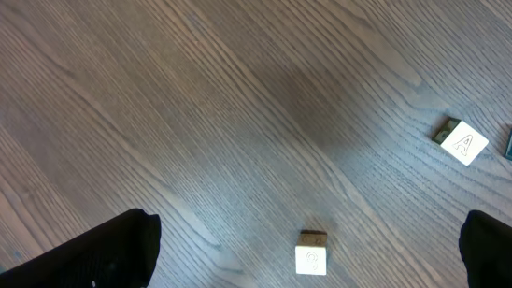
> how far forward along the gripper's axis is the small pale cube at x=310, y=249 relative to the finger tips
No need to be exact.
Approximately 14 cm
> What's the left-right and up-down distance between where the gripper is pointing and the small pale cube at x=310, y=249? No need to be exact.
Right 1 cm and down 18 cm
